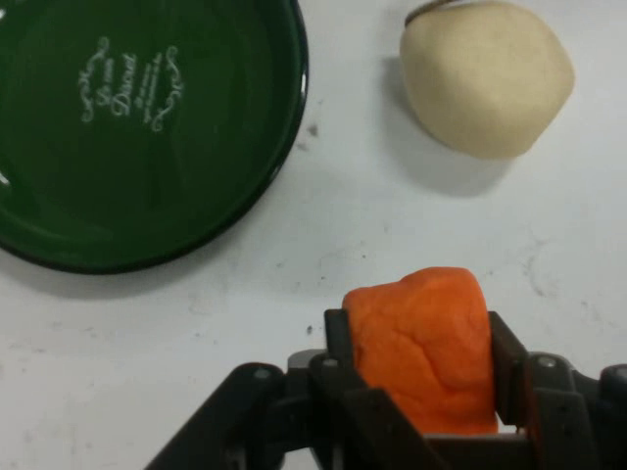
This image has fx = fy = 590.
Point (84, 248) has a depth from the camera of 12.9in.
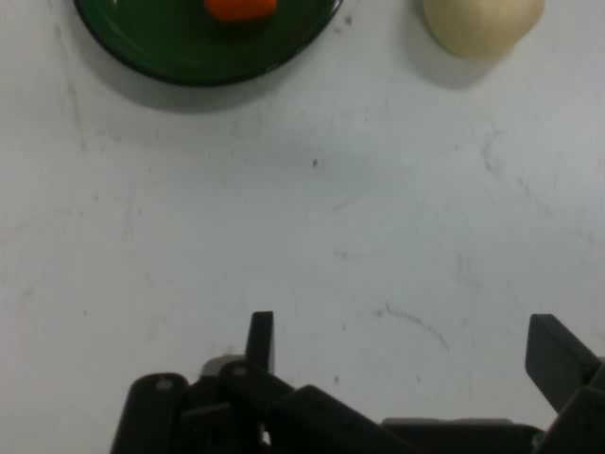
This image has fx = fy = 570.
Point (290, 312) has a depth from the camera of 16.2in.
